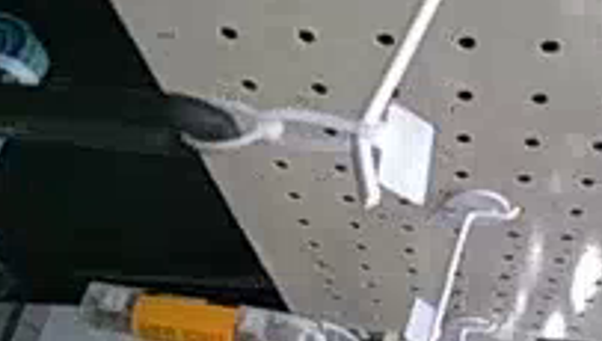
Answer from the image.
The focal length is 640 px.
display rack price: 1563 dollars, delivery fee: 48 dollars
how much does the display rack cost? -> 1563 dollars
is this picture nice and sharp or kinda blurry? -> it's kinda blurry and low in detail.
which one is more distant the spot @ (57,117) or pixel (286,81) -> Pixel (286,81)
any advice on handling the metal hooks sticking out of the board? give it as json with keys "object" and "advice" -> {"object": "metal hook", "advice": "approach slowly and avoid snagging or bending the end that sticks out"}
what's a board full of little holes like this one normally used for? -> it's normally used with hooks to hang up tools or goods for storage or display.
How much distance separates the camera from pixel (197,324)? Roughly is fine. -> 27 cm
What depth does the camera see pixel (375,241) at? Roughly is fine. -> 37 cm
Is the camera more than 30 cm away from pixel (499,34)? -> No
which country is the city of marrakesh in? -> marrakesh is in morocco.
